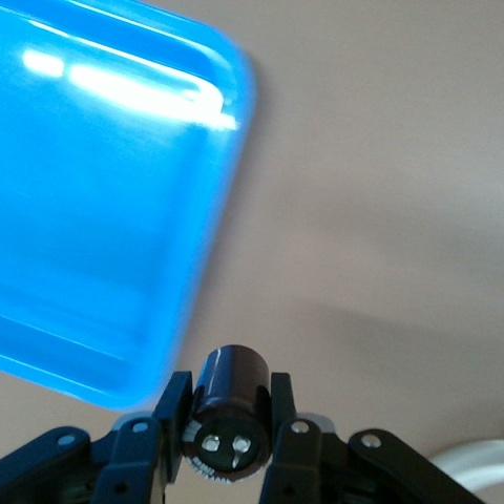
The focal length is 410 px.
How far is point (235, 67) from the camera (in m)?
0.227
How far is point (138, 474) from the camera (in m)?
0.090
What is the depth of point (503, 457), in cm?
29.3
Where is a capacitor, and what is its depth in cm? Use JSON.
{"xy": [227, 431], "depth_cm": 12.6}
